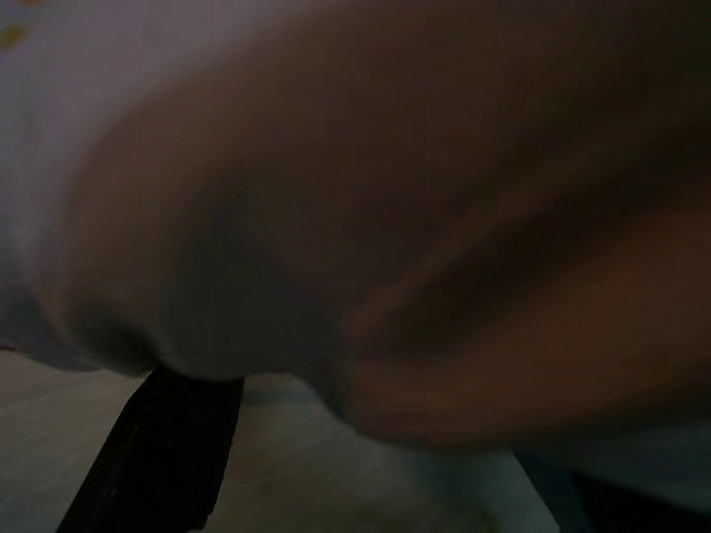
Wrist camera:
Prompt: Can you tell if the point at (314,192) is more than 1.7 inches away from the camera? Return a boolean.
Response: True

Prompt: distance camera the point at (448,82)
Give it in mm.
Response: 77 millimetres.

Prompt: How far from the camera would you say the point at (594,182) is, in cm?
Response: 7.9 centimetres.

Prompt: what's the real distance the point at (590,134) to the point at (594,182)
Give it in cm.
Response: 1.3 centimetres.

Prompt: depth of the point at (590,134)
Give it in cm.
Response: 7.0 centimetres.

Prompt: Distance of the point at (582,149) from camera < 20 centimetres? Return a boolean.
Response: True

